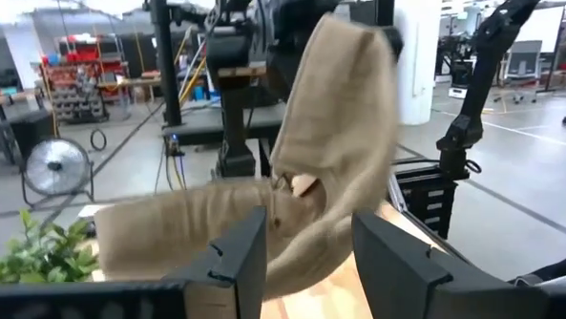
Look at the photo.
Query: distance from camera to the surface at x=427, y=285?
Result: Approx. 6.0cm
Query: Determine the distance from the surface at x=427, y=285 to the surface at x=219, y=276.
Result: Approx. 4.1cm
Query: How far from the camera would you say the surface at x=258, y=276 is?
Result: Approx. 8.3cm
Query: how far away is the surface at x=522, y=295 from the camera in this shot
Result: Approx. 3.9cm
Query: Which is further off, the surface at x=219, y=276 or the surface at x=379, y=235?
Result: The surface at x=379, y=235
